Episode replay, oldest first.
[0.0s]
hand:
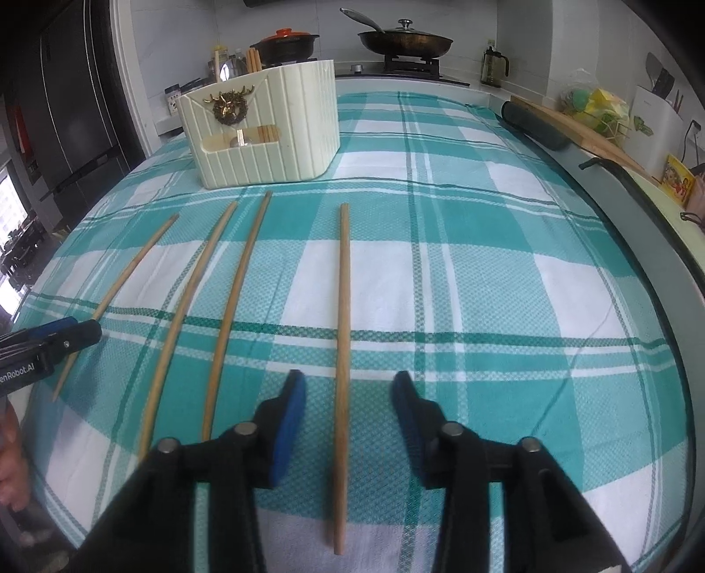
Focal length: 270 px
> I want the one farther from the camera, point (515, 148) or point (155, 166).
Point (155, 166)
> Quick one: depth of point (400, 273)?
Approximately 172 millimeters
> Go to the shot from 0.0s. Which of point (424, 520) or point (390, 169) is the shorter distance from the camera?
Point (424, 520)
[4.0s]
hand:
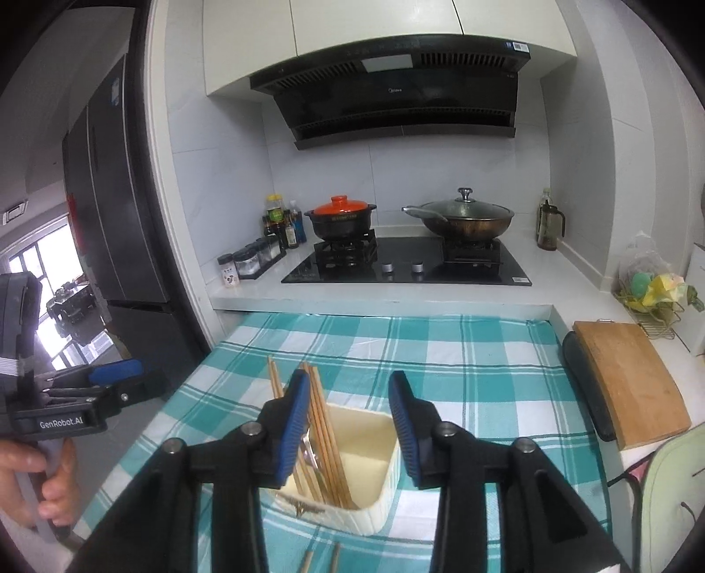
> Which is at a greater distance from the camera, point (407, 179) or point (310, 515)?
Point (407, 179)
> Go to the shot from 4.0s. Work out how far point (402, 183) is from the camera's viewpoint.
Approximately 1040 millimeters
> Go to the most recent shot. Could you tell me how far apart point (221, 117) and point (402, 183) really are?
Approximately 789 millimeters
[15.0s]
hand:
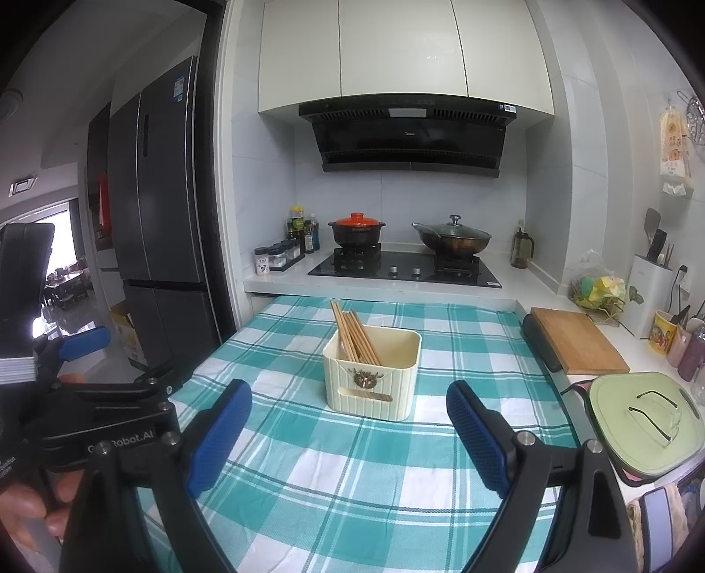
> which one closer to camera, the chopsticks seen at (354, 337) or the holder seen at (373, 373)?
The holder
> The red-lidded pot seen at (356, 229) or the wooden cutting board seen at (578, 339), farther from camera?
The red-lidded pot
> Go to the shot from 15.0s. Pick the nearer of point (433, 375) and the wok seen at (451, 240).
Point (433, 375)
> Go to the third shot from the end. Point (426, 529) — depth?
Approximately 83 millimeters
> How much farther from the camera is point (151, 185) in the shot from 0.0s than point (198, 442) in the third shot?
251 millimeters
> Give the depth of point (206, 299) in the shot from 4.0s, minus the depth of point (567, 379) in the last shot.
422 millimeters
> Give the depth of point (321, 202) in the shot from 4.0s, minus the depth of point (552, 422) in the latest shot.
792 millimeters
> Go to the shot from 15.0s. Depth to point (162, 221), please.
Approximately 978 millimeters
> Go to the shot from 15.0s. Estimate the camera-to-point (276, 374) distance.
Approximately 590 millimeters
